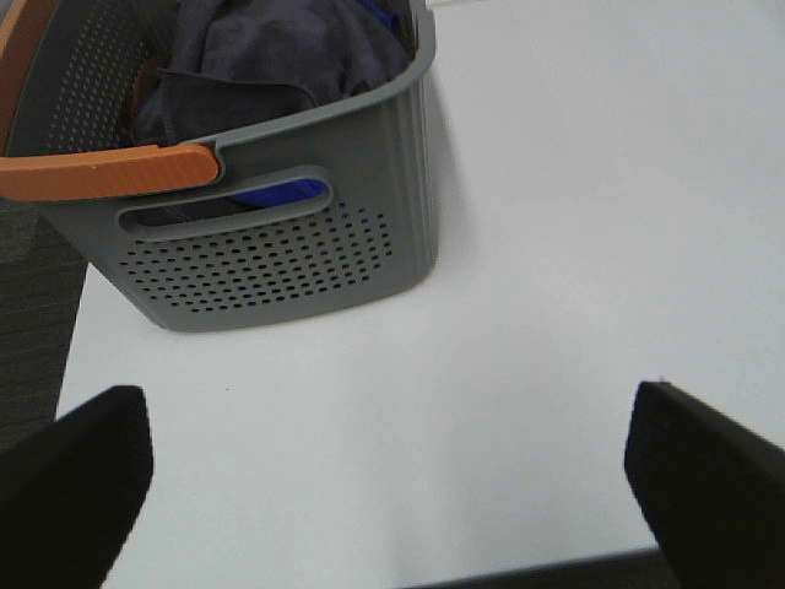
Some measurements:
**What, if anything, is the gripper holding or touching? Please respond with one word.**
Nothing

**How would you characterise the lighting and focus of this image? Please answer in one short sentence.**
The scene is adequately lit, and the image is slightly soft in focus.

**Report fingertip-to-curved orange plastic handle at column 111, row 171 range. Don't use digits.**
Two hundred thirty-four millimetres

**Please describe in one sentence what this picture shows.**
A grey plastic basket with orange handles, containing dark grey fabric and something blue, stands on a white surface, while two dark gripper fingers are visible at the lower corners.

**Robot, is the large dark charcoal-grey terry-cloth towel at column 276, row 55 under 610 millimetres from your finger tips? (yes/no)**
Yes

